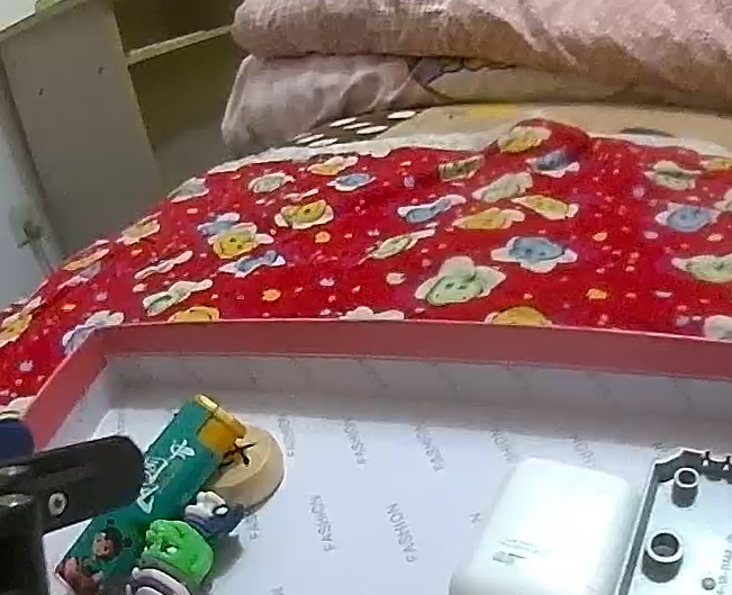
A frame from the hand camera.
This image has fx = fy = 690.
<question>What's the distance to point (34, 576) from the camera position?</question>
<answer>0.10 meters</answer>
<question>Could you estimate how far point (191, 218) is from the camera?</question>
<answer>0.51 meters</answer>
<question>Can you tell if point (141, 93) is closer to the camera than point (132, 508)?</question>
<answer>No</answer>
